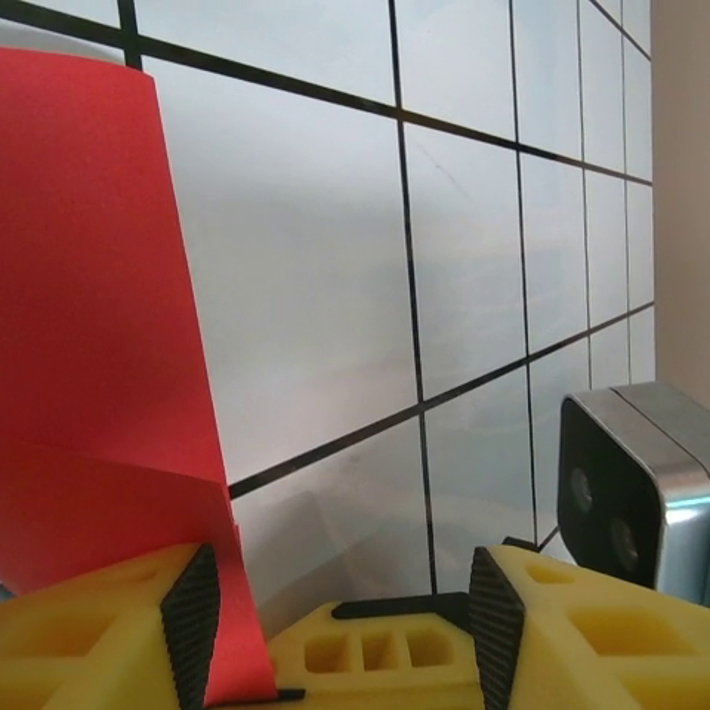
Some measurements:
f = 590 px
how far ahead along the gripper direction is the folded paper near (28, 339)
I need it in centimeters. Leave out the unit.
2.1
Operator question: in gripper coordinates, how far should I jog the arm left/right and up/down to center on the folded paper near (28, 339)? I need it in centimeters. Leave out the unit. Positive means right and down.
-5.4, -3.1
